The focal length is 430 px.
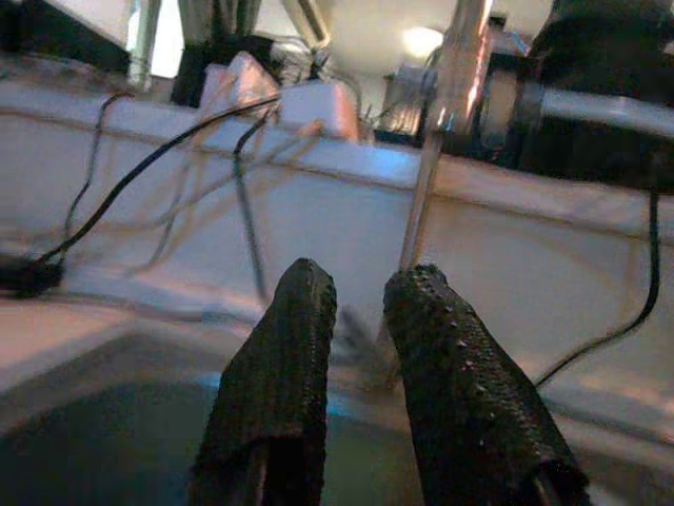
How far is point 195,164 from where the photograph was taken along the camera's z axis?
0.45 m

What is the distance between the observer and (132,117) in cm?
45.2

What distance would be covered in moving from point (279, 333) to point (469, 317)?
3.4cm

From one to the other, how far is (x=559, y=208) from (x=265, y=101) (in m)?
0.32

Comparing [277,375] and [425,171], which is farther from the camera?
[425,171]

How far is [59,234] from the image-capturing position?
0.49 metres

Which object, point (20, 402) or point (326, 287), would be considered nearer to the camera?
point (326, 287)

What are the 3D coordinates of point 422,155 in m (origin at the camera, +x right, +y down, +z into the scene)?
(0.078, -0.084, 0.383)

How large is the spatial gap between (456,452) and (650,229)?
39.3 centimetres

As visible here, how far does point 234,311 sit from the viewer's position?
478mm

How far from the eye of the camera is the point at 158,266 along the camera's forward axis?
0.49 meters

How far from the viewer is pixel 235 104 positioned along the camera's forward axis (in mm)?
447

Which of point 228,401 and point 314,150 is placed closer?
point 228,401

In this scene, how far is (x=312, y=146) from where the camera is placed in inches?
16.76

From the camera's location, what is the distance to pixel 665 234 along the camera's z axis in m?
0.39

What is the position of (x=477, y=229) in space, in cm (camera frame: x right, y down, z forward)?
(14.3, -1.9, 42.9)

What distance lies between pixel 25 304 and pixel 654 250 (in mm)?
616

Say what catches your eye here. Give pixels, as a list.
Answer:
- faucet stem (443, 128)
